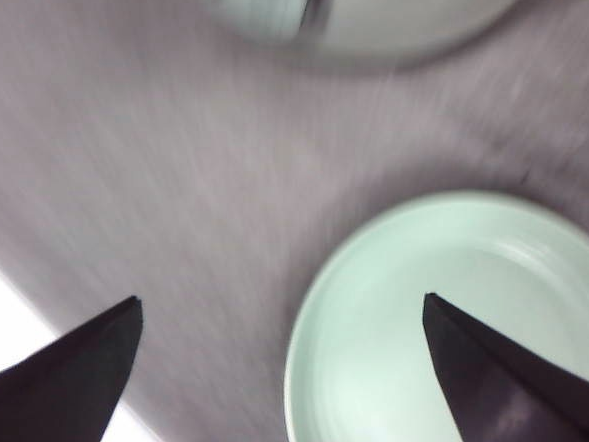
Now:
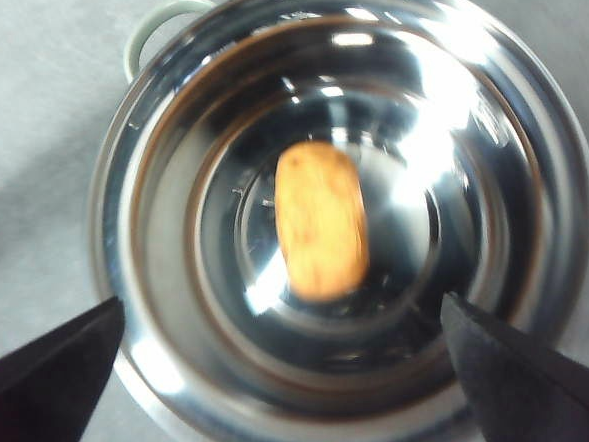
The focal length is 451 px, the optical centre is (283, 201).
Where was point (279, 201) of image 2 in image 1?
out of view
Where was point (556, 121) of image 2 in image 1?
out of view
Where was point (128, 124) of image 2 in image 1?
out of view
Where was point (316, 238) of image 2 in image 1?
out of view
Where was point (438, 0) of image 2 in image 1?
out of view
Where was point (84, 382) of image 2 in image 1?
on the gripper
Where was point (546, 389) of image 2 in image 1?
on the gripper
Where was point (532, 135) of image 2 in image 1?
out of view
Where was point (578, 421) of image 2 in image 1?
on the gripper
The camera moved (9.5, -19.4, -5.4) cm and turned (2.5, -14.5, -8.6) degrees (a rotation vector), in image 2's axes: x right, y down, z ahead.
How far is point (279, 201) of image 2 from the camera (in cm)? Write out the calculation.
Match in image 1: out of view, so can't triangulate
Estimated depth: about 25.9 cm
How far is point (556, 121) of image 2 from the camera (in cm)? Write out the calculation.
Match in image 1: out of view, so can't triangulate
Estimated depth: about 19.4 cm
